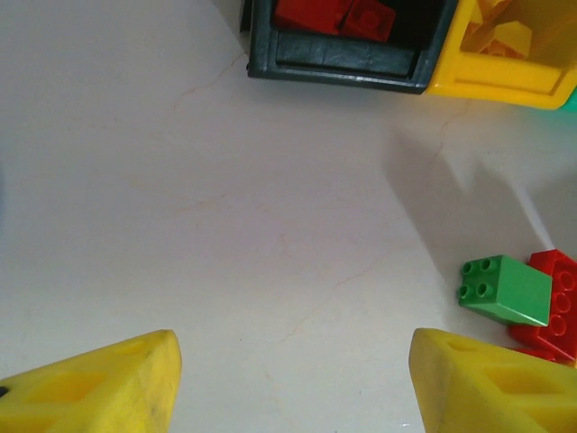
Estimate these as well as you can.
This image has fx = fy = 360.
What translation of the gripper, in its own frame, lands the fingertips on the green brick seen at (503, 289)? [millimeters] The gripper should go 125 mm to the right, 57 mm down and 101 mm forward.
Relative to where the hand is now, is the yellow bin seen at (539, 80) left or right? Right, that's it.
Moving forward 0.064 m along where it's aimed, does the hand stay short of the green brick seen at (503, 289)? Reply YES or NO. YES
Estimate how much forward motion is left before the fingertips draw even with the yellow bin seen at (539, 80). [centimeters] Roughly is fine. About 20 cm along the axis.
